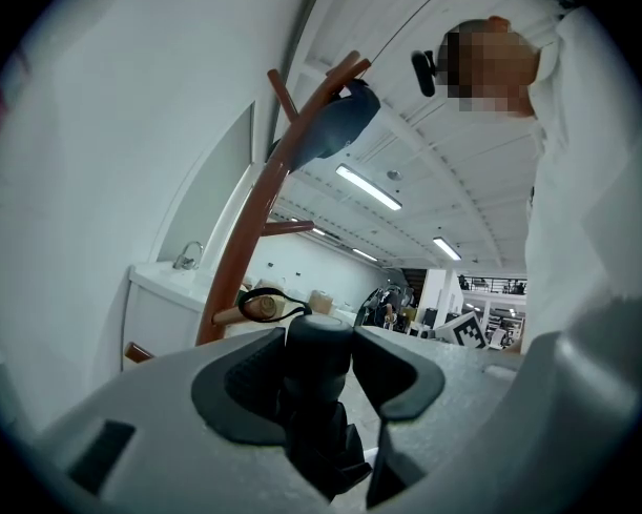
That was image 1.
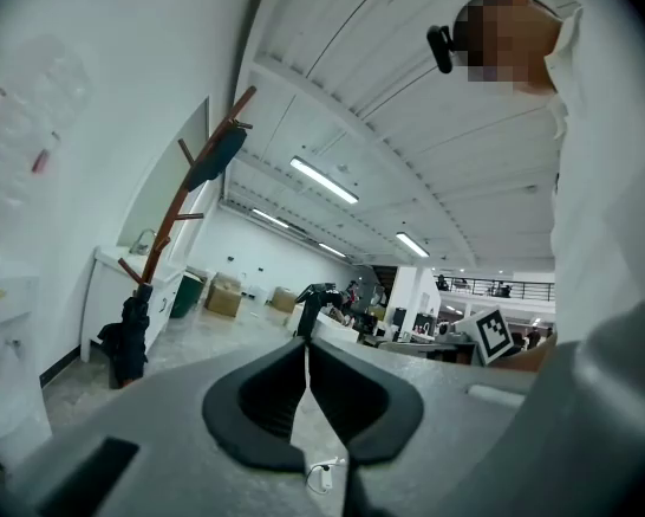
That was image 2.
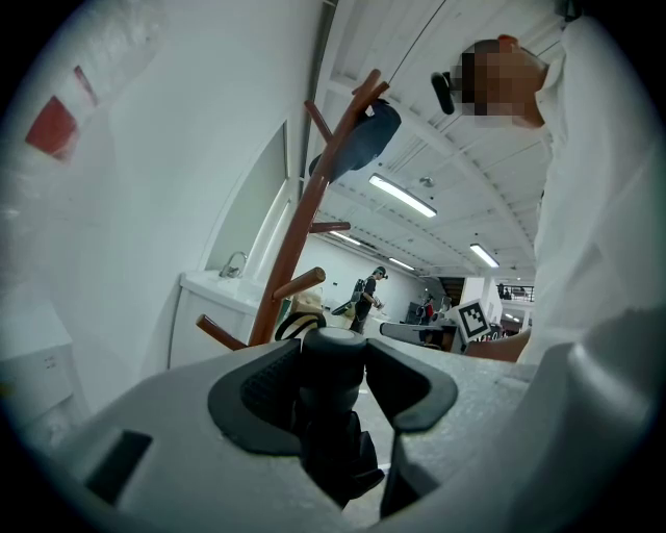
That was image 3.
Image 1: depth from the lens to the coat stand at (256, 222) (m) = 0.17
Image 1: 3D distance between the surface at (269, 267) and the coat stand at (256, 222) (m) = 4.68
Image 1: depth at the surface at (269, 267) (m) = 4.61
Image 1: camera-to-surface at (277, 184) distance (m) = 0.18
